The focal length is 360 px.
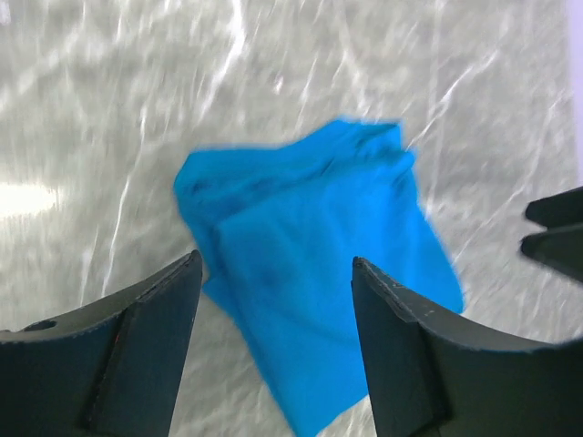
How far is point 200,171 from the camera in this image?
251mm

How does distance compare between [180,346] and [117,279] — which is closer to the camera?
[180,346]

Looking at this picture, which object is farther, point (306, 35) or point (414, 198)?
point (414, 198)

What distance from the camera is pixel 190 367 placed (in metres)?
0.244

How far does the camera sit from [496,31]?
0.486 metres

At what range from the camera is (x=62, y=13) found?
21.2 cm

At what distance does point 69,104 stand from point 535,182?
592mm

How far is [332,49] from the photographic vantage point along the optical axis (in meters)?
0.324

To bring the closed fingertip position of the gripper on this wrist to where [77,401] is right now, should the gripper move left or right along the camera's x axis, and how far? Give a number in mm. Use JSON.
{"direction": "left", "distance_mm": 34}

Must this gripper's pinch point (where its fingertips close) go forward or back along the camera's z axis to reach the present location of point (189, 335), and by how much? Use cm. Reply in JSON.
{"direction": "back", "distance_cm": 1.9}

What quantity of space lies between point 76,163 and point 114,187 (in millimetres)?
24

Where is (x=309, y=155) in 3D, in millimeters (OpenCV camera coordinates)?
(16, -55, 300)

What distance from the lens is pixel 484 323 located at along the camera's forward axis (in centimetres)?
44.0

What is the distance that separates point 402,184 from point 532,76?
0.377m

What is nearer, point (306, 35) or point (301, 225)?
point (301, 225)

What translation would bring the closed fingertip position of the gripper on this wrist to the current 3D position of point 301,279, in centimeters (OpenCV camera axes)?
(1.4, 2.6, 12.1)

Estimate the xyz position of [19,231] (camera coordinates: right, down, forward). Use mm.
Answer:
(-151, 6, 196)

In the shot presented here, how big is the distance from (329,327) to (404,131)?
0.716 feet

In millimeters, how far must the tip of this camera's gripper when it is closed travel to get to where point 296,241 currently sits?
121

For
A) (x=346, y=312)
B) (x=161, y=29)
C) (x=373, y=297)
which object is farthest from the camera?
(x=346, y=312)

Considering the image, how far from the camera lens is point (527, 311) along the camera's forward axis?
50.1cm

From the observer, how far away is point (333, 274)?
0.941 feet

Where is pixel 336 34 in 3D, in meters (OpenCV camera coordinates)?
(0.043, -0.173, 0.328)

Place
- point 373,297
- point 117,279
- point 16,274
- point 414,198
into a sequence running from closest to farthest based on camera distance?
1. point 373,297
2. point 16,274
3. point 117,279
4. point 414,198

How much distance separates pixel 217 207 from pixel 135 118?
0.078m

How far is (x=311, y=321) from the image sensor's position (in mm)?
276

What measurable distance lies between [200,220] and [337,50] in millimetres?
207
